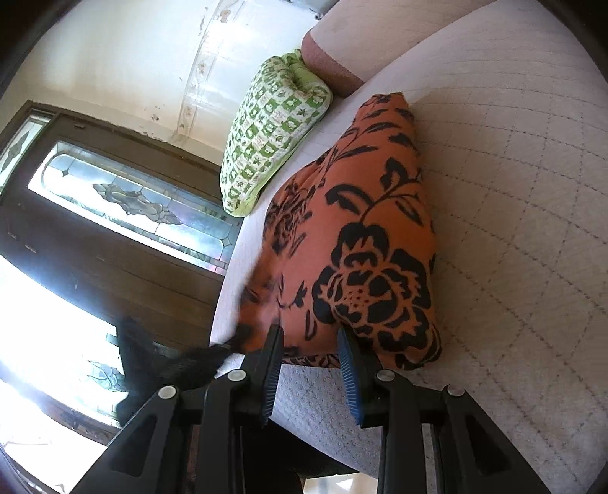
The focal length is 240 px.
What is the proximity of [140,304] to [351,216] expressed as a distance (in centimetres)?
104.8

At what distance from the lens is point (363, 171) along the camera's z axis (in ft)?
0.481

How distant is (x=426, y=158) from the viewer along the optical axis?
0.205 m

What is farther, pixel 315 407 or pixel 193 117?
pixel 193 117

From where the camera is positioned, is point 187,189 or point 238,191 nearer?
point 238,191

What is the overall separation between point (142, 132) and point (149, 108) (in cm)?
14.9

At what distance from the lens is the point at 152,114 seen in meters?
0.978

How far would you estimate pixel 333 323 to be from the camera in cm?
11.9

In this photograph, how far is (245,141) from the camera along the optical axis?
0.616m

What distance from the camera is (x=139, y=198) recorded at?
3.113 ft

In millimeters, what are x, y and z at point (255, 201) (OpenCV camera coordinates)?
(-161, -153, 768)

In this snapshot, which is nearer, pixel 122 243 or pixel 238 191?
pixel 238 191

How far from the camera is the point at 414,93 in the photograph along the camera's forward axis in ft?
0.892

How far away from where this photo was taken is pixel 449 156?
0.178 m

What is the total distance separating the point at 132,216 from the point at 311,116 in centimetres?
94.4

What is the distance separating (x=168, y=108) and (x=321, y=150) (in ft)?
3.460

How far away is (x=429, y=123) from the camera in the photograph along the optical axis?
21.8 cm

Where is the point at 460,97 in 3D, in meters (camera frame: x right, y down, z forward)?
(0.178, -0.179, 0.186)

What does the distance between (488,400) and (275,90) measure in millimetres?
677

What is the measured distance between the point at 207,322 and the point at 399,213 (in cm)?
104.3

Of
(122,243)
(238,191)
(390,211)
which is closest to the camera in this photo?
(390,211)

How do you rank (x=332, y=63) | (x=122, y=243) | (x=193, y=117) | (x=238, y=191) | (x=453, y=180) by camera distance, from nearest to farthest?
(x=453, y=180) → (x=332, y=63) → (x=238, y=191) → (x=122, y=243) → (x=193, y=117)

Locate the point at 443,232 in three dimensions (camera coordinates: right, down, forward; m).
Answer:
(0.107, -0.013, 0.159)
